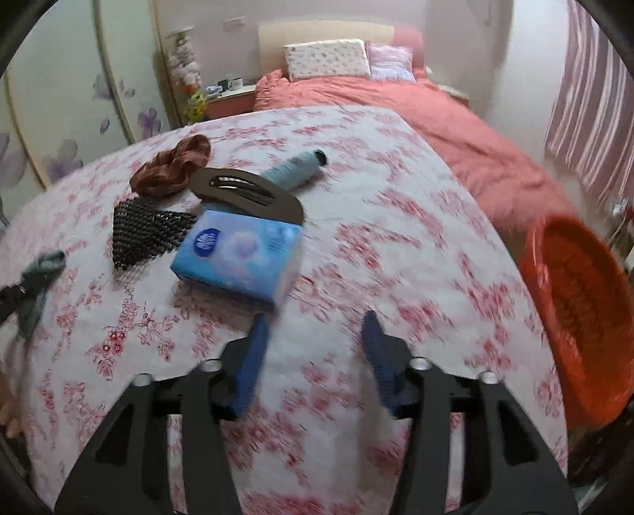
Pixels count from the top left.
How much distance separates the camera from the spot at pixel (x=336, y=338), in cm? 12.3cm.
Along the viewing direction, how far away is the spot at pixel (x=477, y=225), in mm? 174mm.
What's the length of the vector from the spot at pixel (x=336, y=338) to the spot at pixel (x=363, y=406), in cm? 3.9cm.
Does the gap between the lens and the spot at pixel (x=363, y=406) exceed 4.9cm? Yes.
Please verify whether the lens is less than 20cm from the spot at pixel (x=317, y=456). Yes.
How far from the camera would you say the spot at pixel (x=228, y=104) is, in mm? 1554mm.
